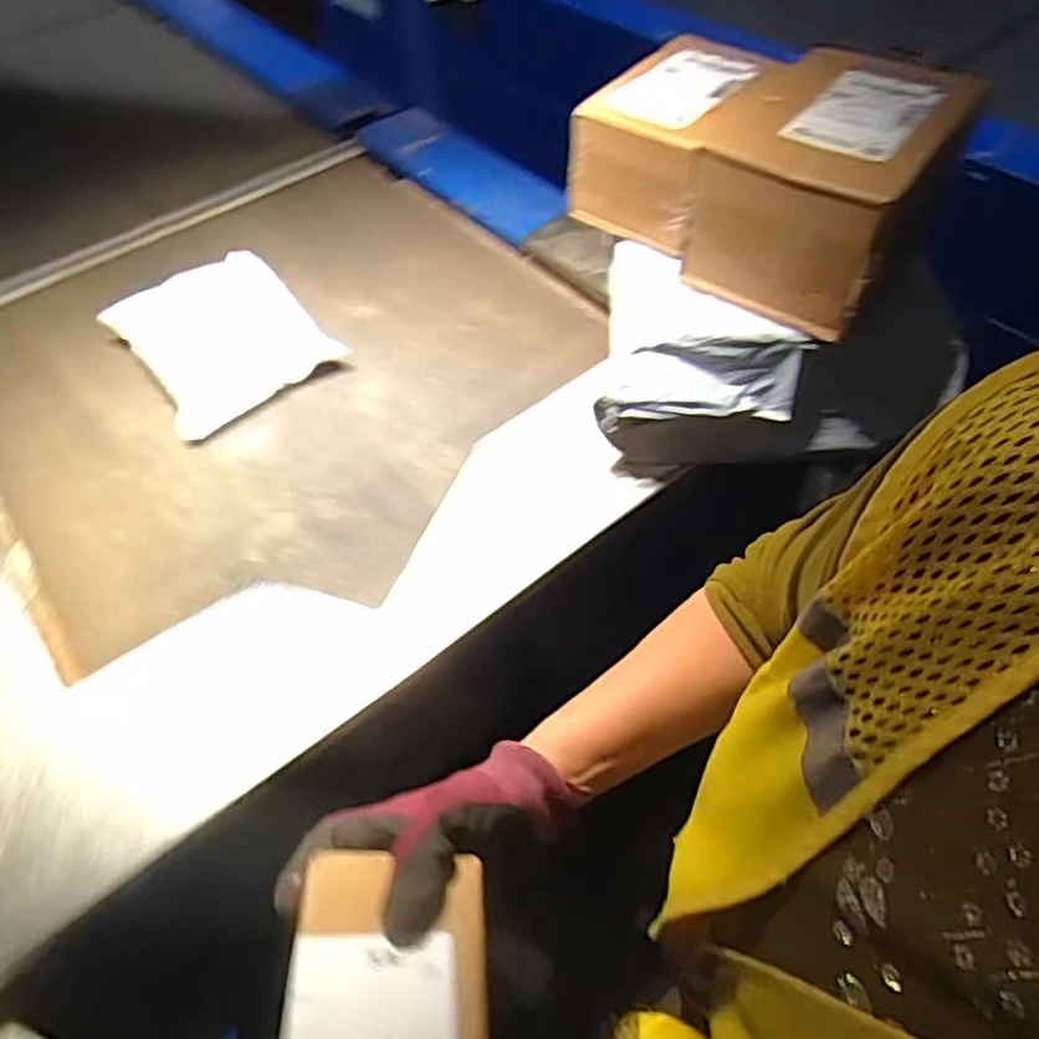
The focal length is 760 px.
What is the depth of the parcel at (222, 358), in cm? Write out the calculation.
Endpoints: (178, 437), (344, 345)
Actual size ≈ 20.9 cm
Apparent size = √((344 − 178)² + (437 − 345)²) = 190 px
Depth = focal length × actual size / apparent size = 760 × 20.9 / 190 = 83.6 cm
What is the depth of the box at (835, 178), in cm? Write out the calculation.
Endpoints: (874, 56), (764, 316)
Actual size ≈ 21.9 cm
Apparent size = √((874 − 764)² + (316 − 56)²) = 282 px
Depth = focal length × actual size / apparent size = 760 × 21.9 / 282 = 59.0 cm
